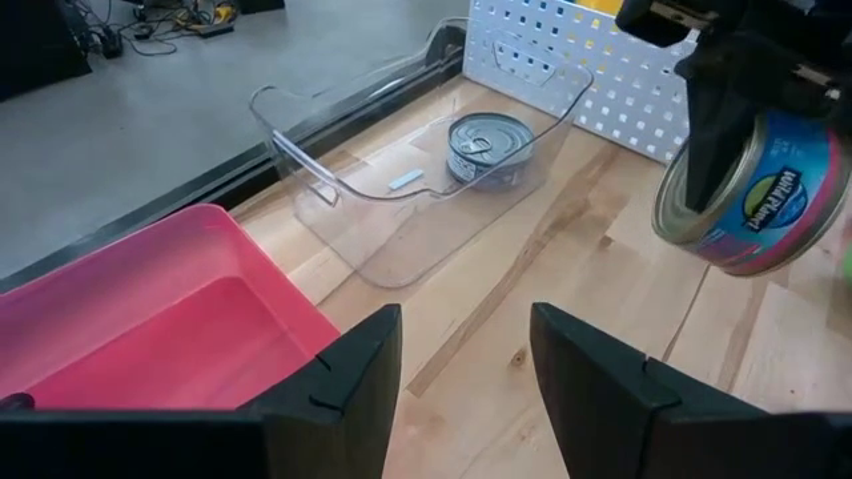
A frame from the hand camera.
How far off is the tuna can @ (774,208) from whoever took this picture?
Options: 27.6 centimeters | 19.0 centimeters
19.0 centimeters
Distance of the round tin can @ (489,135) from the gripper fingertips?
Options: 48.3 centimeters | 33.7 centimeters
33.7 centimeters
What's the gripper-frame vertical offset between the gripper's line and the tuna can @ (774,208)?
0.5 centimeters up
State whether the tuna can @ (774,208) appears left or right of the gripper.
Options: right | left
right
